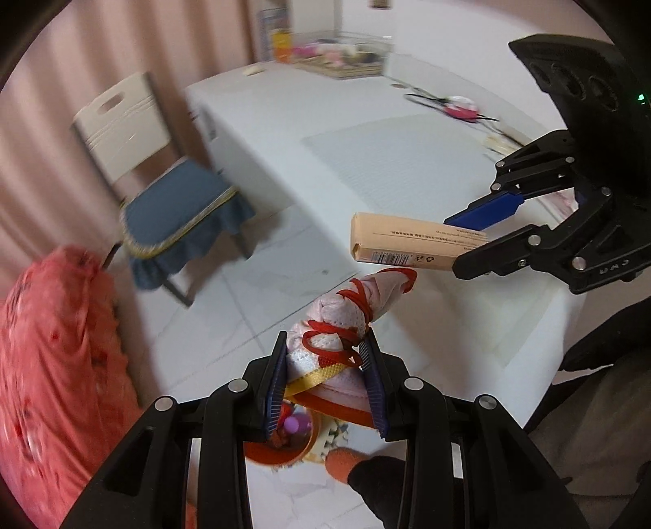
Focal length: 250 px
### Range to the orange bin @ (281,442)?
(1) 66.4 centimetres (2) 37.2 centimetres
(1) 66.4 centimetres

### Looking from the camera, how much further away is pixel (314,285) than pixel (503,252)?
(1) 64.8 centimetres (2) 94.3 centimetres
(2) 94.3 centimetres

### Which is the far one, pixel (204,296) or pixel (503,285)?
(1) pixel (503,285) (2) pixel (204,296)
(2) pixel (204,296)

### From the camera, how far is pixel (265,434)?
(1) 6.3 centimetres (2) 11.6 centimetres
(1) 6.3 centimetres

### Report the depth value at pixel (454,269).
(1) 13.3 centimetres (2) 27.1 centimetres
(1) 13.3 centimetres

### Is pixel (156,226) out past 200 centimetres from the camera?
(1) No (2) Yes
(1) No

